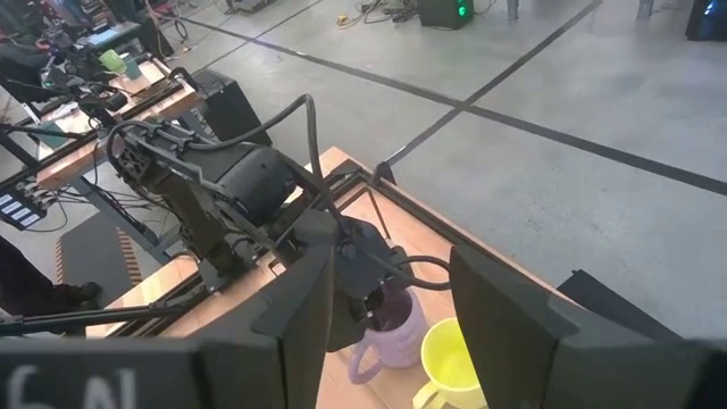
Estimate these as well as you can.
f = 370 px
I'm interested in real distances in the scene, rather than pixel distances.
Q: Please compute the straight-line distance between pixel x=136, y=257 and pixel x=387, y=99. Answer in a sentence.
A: They're about 2.20 m apart.
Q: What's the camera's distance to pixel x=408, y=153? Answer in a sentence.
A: The camera is 2.46 m from pixel x=408, y=153.
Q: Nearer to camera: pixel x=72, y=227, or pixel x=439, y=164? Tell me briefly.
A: Pixel x=439, y=164, it seems.
